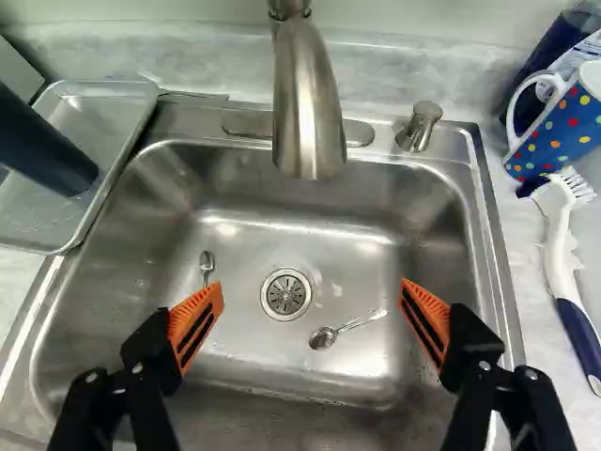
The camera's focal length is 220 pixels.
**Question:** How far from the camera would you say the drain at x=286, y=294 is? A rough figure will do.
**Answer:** 50 cm

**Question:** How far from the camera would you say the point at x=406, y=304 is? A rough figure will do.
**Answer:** 17 cm

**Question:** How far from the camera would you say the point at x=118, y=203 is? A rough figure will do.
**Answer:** 35 cm

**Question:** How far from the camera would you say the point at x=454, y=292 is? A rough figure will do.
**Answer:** 32 cm

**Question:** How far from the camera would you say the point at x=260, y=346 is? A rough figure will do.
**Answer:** 45 cm

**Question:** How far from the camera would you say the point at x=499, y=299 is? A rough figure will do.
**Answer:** 27 cm

